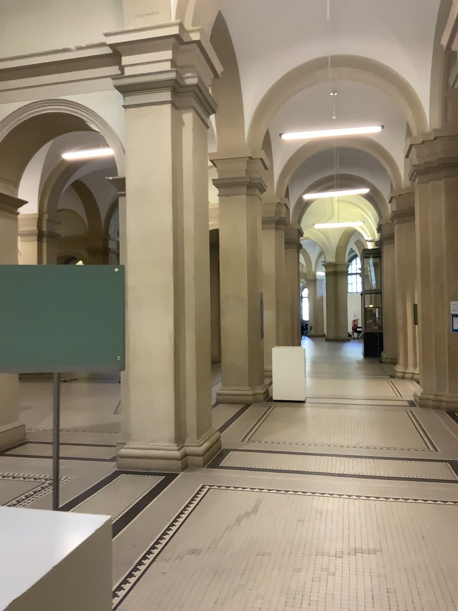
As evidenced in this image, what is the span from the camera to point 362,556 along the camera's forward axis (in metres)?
3.38

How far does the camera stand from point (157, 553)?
3.43 m

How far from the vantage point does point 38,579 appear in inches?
48.4

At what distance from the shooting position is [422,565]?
3262 mm

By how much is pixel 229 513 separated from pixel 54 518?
9.33 feet

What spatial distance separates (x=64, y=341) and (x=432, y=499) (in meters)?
3.73

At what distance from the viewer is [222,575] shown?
10.3 feet

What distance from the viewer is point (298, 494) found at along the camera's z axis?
4.52m

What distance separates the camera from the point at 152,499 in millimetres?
4383

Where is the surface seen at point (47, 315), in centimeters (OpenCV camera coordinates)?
(-68, 6, 192)

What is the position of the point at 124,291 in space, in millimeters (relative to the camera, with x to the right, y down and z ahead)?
(-408, -30, 2004)

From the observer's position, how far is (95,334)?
6.34 ft

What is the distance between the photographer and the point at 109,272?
195 cm

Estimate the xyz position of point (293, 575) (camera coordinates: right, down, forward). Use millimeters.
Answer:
(403, 1701, 3145)
